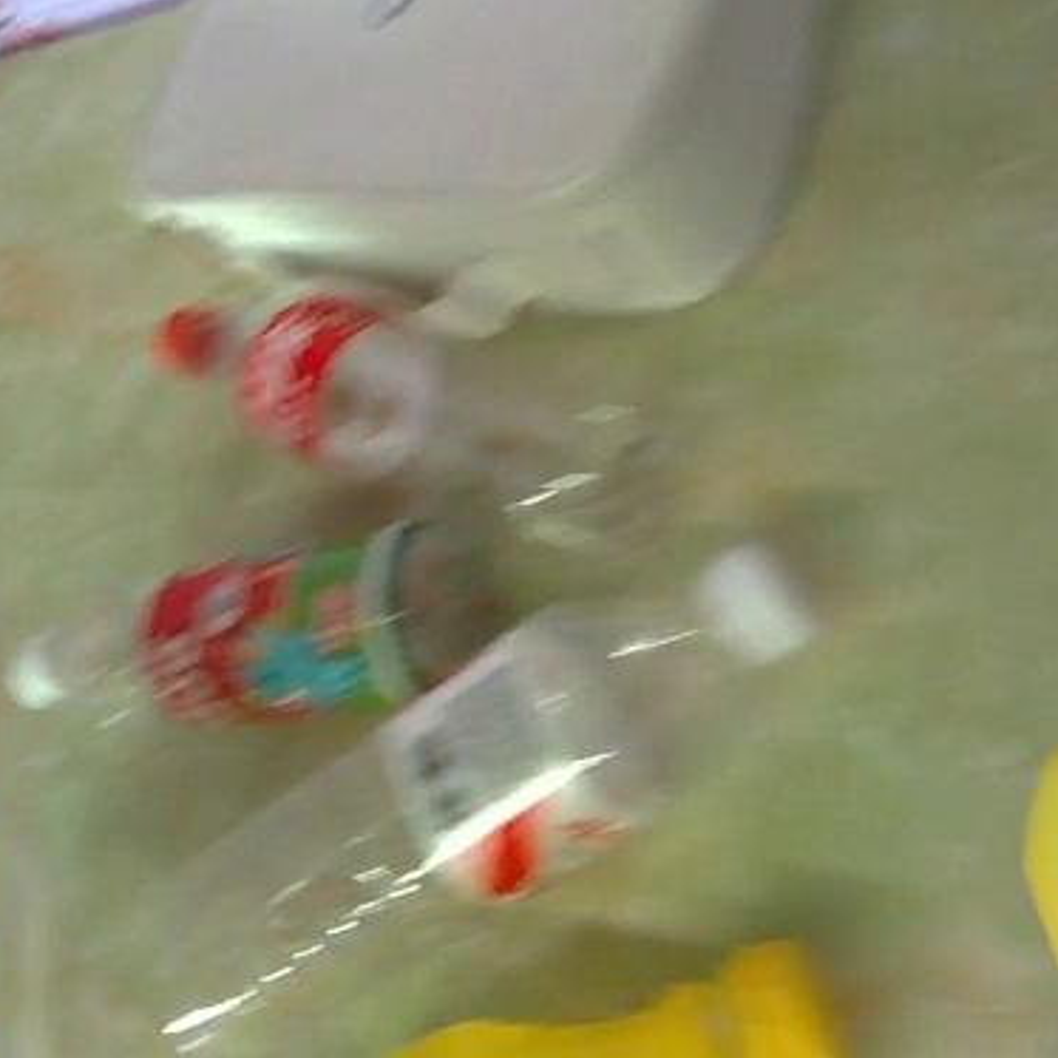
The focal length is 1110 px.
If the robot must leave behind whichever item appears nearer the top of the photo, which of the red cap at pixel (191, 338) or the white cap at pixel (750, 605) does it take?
the white cap
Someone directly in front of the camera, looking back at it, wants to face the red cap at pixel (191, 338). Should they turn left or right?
right
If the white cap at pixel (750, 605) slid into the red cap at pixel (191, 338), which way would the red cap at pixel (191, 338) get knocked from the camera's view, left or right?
left
